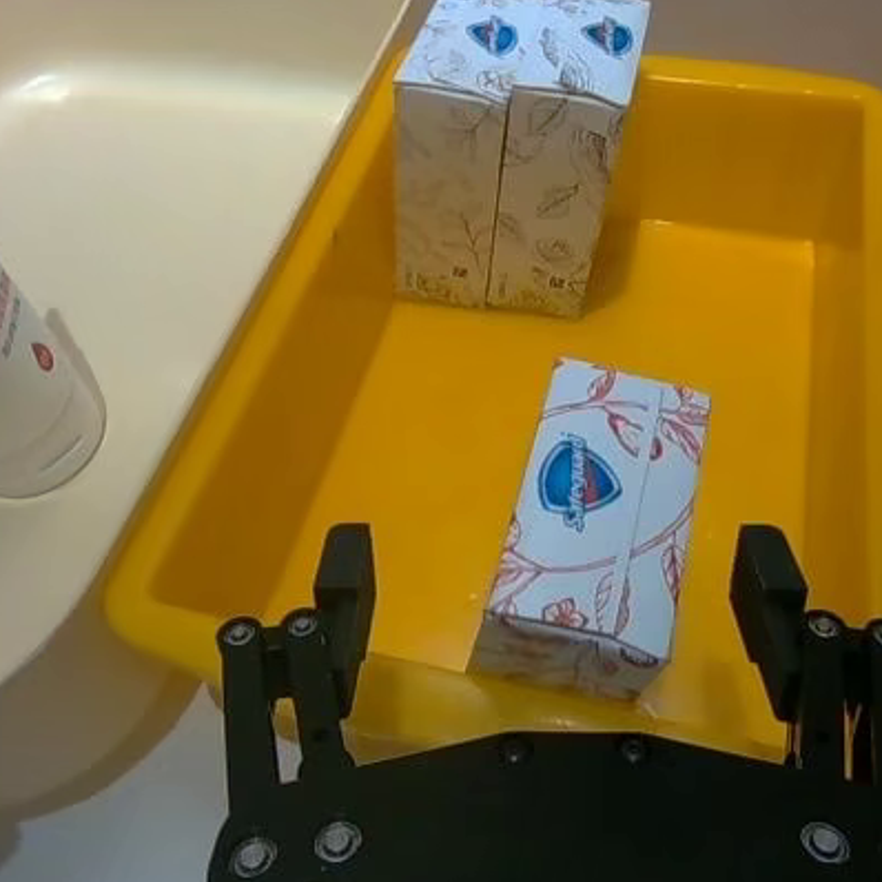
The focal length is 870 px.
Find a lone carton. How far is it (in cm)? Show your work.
Location: (599, 515)
Opposite edges: (565, 680), (638, 374)
Size in the image = √((638 − 565)² + (680 − 374)²) = 315 px
Real size ≈ 6.5 cm
Distance = focal length × real size / size in the image = 870 × 6.5 / 315 = 18.0 cm
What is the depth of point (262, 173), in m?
0.40
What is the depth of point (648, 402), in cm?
18.5
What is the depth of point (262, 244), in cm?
36.8
